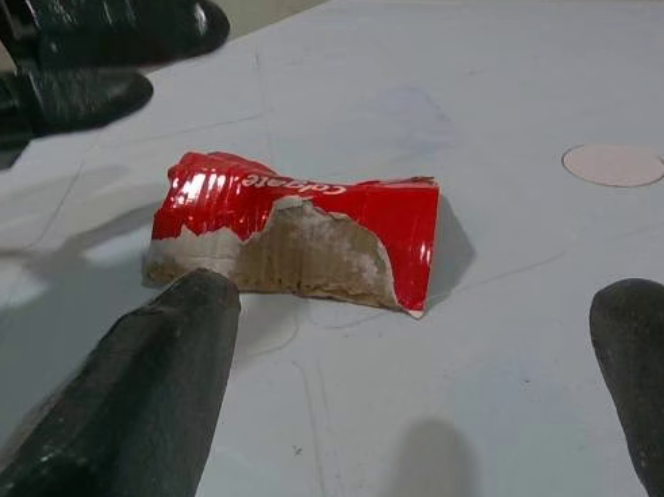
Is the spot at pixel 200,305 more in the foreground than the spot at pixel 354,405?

yep

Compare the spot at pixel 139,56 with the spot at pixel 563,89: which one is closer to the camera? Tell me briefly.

Going with the spot at pixel 139,56.

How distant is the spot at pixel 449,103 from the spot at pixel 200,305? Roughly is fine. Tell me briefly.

Roughly 0.31m.

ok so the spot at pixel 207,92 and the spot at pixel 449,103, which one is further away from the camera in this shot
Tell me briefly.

the spot at pixel 207,92

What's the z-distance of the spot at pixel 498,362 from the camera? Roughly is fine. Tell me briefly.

Approximately 0.17m.

